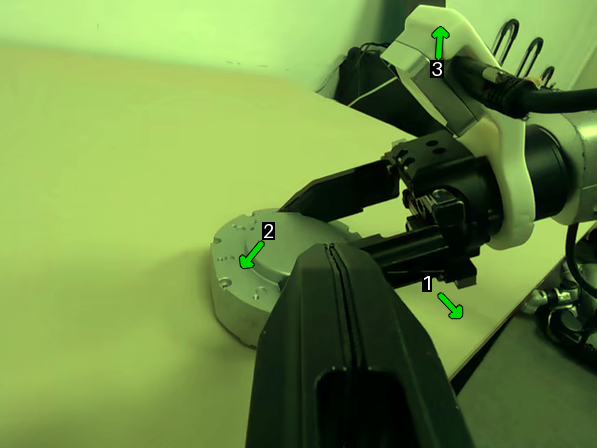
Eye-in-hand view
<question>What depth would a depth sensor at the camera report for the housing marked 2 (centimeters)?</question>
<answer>18.5 cm</answer>
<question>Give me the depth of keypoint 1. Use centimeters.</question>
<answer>24.5 cm</answer>
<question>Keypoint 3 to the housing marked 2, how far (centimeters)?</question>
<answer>13.2 cm</answer>
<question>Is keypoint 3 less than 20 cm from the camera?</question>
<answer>yes</answer>
